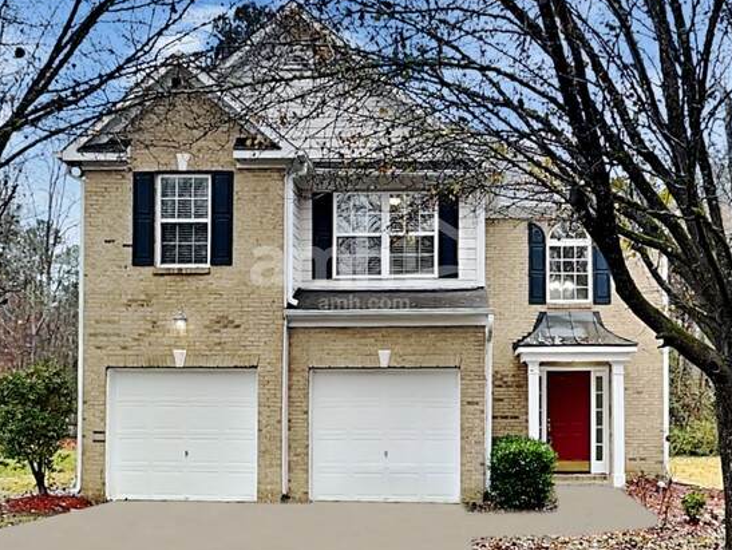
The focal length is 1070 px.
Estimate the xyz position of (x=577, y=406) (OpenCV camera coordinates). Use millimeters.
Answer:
(4208, 2609, 21365)

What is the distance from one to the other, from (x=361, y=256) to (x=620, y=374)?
5.41 metres

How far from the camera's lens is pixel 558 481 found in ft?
68.2

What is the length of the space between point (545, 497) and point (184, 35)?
10.7 metres

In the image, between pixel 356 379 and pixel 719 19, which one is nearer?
pixel 719 19

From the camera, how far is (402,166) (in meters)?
12.4

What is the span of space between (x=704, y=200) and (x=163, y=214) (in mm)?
9367

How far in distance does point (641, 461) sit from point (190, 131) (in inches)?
424

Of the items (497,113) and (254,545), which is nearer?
(497,113)

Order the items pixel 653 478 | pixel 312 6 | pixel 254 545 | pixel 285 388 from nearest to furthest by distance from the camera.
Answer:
pixel 312 6, pixel 254 545, pixel 285 388, pixel 653 478

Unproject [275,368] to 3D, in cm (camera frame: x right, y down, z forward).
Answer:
(-146, 150, 1723)

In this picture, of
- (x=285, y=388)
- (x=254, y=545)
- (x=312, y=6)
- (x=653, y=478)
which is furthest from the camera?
(x=653, y=478)

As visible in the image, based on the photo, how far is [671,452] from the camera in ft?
84.2

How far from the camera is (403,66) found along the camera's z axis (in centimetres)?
994

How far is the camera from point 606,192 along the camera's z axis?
1018cm

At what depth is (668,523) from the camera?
1456 centimetres

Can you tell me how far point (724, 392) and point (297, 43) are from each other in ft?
18.2

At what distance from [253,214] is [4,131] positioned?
9.06 m

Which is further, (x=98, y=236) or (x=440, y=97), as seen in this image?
(x=98, y=236)

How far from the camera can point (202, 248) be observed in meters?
17.4

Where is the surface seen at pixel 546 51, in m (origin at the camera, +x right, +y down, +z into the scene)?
(1.72, -2.13, 10.18)

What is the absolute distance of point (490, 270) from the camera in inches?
830

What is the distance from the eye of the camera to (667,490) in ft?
57.5
